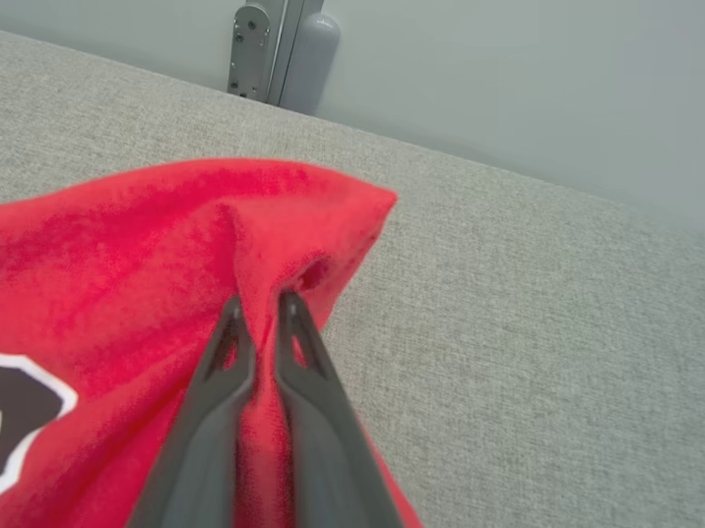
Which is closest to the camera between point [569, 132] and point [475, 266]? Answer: Point [475, 266]
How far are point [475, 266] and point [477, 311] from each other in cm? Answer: 2.4 cm
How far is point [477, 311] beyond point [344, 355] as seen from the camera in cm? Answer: 3.5 cm
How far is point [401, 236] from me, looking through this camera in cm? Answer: 23.3 cm
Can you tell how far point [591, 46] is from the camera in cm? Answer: 37.6 cm
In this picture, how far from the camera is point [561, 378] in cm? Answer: 22.0 cm
